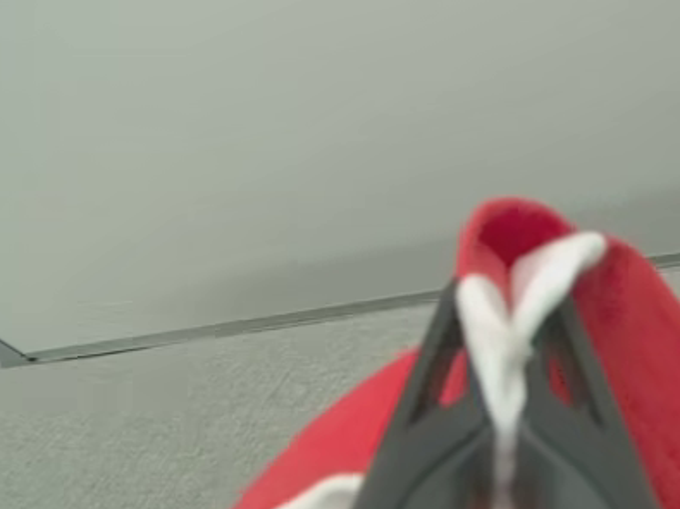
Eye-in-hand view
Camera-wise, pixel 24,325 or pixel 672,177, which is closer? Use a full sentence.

Pixel 24,325 and pixel 672,177 differ in depth, and the closer of them is pixel 672,177.

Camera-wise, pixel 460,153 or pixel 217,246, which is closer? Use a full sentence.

Pixel 460,153 and pixel 217,246 differ in depth, and the closer of them is pixel 460,153.

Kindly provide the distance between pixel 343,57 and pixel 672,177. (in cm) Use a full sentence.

The 3D distance between pixel 343,57 and pixel 672,177 comes to 22.8 cm.

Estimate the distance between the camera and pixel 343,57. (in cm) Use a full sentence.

From the lens, pixel 343,57 is about 54.5 cm away.

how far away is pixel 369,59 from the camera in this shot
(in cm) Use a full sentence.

From the lens, pixel 369,59 is about 54.0 cm away.

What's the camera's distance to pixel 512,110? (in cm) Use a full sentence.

The distance from the camera to pixel 512,110 comes out to 53.0 cm.

